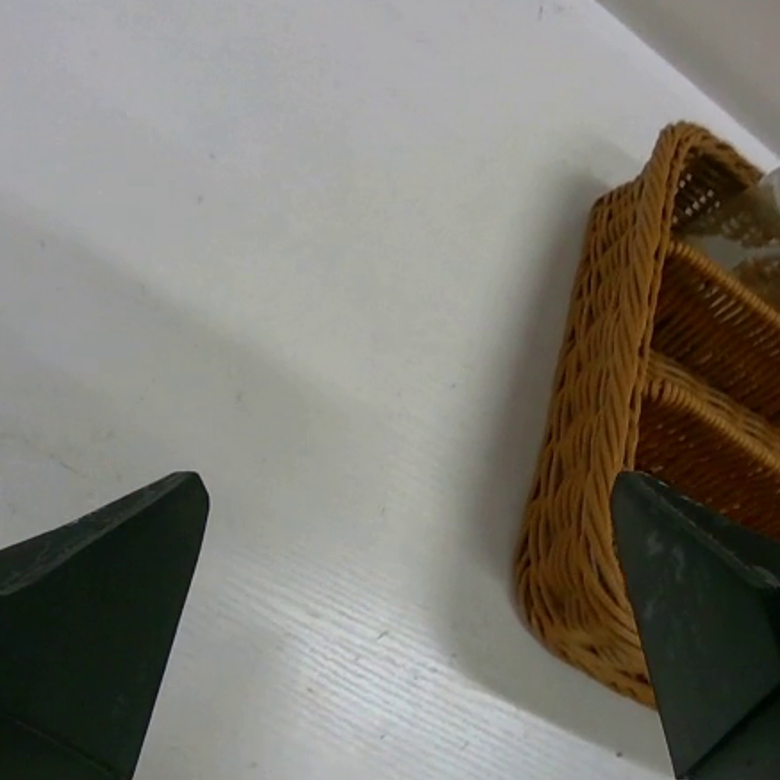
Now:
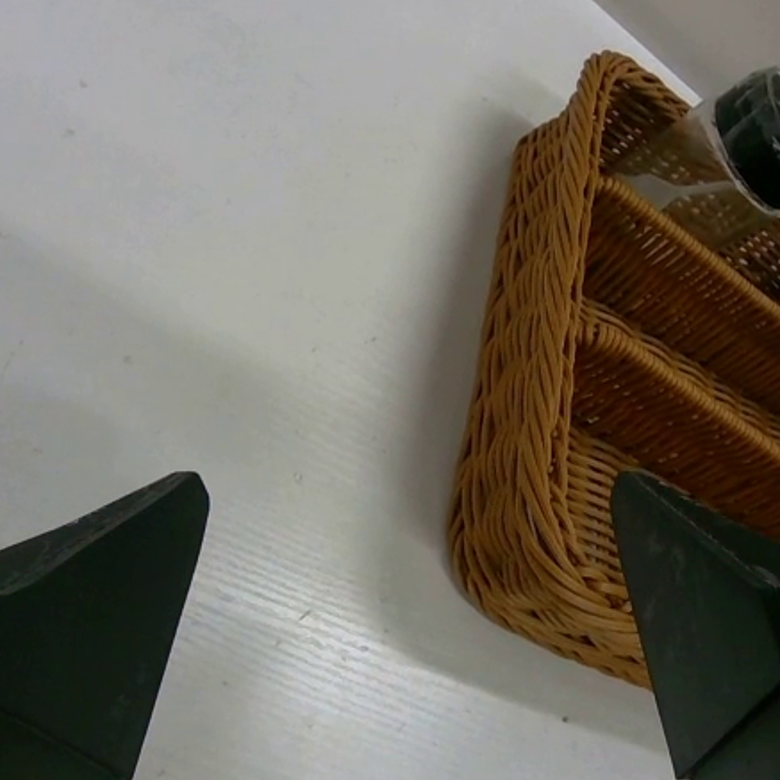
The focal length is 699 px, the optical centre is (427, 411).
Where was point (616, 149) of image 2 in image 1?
[689, 210]
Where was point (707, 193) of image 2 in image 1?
[778, 255]
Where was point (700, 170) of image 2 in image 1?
[772, 231]
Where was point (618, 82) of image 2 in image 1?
[692, 150]
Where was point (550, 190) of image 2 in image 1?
[623, 251]
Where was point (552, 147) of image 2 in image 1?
[626, 210]
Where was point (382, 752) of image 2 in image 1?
[446, 767]
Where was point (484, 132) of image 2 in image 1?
[562, 194]
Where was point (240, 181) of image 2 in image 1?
[340, 240]
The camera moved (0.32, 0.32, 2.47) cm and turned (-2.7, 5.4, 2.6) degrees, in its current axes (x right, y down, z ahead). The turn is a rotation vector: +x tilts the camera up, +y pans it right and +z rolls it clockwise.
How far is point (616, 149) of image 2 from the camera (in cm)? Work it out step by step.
In image 1: (689, 210)
Lens distortion: small
With the camera's turn undone = (689, 210) rotated by (2.7, -5.4, -2.6) degrees = (610, 170)
Disparity in y = 170 - 149 = 21 px
Pixels from centre = 170 - 411 = -241 px
Depth = (focal length × move down - pixels from centre × move ahead) / disparity = (699 × 0.32 - (-241) × 2.47) / 21 = (223.68 - (-595.27)) / 21 = 818.95 / 21 = 39.0 cm
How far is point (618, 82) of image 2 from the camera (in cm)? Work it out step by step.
In image 1: (692, 150)
Lens distortion: small
With the camera's turn undone = (692, 150) rotated by (2.7, -5.4, -2.6) degrees = (611, 110)
Disparity in y = 110 - 82 = 28 px
Pixels from centre = 110 - 411 = -301 px
Depth = (focal length × move down - pixels from centre × move ahead) / disparity = (699 × 0.32 - (-301) × 2.47) / 28 = (223.68 - (-743.47)) / 28 = 967.15 / 28 = 34.5 cm
